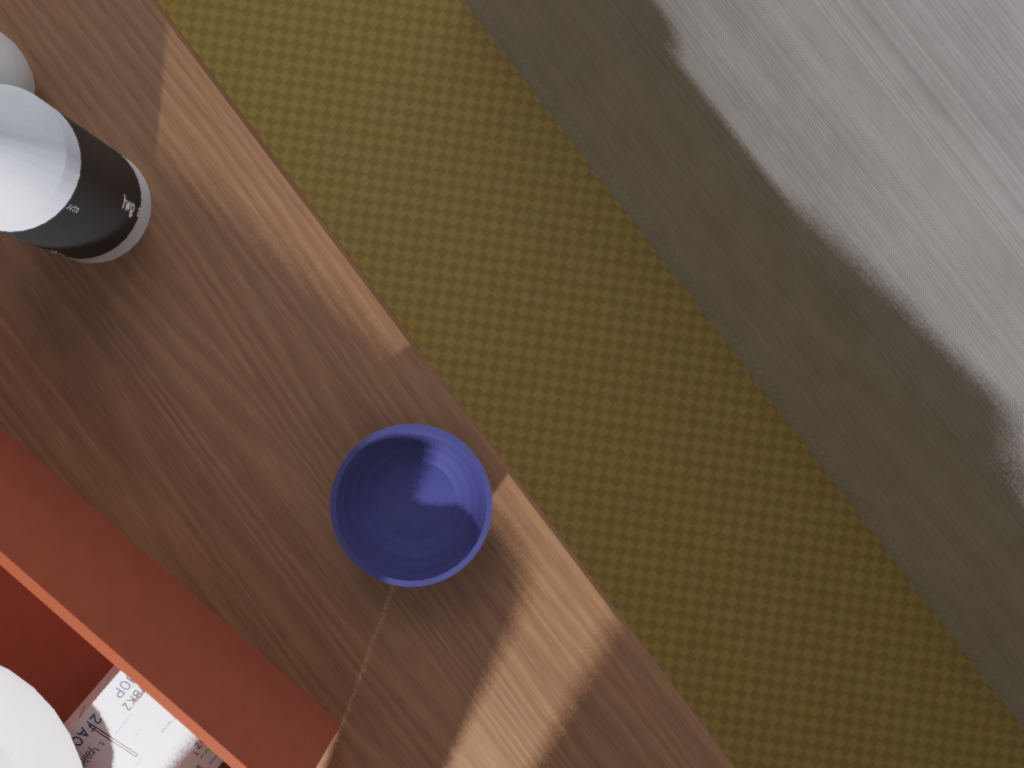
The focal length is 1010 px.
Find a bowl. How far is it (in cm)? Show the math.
Position in the image: (411, 505)
Endpoints: (330, 505), (492, 505)
Size in the image = 492 - 330 = 162 px
True size ≈ 8.3 cm
Distance from the camera = focal length * true size / size in the image = 1010 * 8.3 / 162 = 51.7 cm
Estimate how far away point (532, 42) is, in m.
1.13
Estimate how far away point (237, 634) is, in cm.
54.4
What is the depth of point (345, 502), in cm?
52.9
